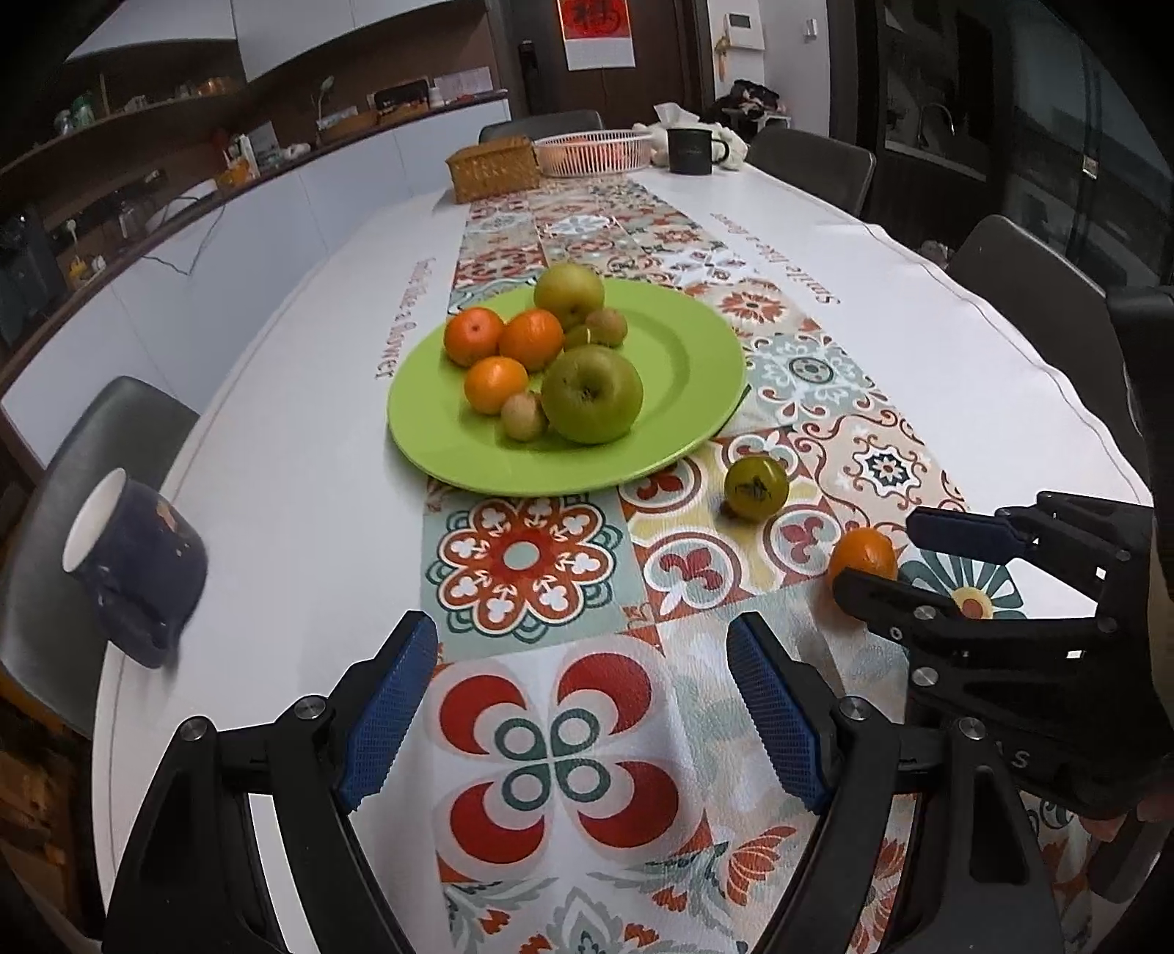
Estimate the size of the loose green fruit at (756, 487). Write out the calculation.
True size ≈ 3.2 cm
Edge pixels: (756, 453), (756, 525)
Size in the image = 525 − 453 = 72 px
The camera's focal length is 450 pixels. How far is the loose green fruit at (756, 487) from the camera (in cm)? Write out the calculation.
Distance from the camera = focal length × true size ÷ size in the image = 450 × 3.2 ÷ 72 = 20.0 cm
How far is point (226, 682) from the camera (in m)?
0.170
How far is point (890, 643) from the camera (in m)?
0.151
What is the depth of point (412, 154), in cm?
130.7
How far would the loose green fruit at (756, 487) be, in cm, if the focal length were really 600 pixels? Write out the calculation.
Distance from the camera = focal length × true size ÷ size in the image = 600 × 3.2 ÷ 72 = 26.7 cm
